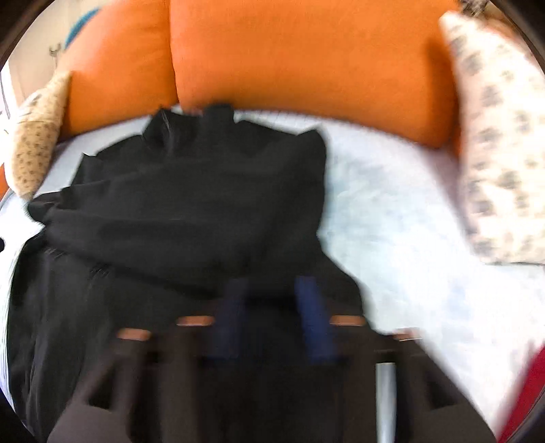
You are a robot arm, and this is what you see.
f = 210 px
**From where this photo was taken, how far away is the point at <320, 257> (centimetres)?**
approx. 17.8cm

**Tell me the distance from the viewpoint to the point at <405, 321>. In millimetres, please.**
approx. 152mm

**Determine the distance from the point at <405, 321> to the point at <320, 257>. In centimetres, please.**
approx. 10.4cm

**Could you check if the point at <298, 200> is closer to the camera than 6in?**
no

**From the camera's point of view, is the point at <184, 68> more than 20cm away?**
yes

